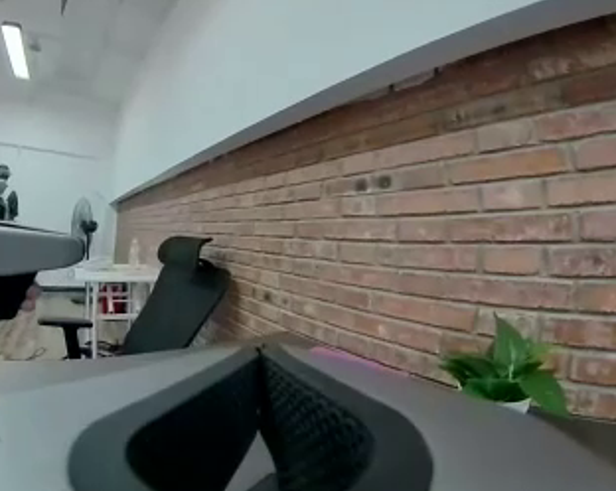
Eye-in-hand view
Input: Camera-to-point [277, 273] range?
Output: 0.988 m
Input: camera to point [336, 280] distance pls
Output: 0.806 m
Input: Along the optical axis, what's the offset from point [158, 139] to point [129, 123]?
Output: 1.032 m
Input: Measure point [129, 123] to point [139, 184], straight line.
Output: 1.291 m
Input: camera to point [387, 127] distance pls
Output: 0.682 m
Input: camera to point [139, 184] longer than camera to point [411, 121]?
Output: yep
